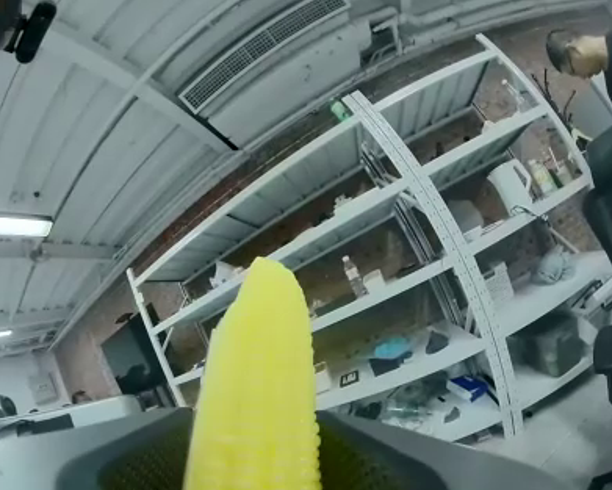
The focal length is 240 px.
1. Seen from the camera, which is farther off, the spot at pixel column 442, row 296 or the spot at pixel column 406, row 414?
The spot at pixel column 442, row 296
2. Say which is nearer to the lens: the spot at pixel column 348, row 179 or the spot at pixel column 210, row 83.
The spot at pixel column 210, row 83
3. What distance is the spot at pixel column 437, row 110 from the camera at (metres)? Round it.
1.5 metres
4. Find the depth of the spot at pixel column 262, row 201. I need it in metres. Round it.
1.5 metres
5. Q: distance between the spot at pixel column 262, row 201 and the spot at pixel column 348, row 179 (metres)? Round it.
0.7 metres
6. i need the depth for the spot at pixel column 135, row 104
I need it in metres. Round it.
1.3 metres
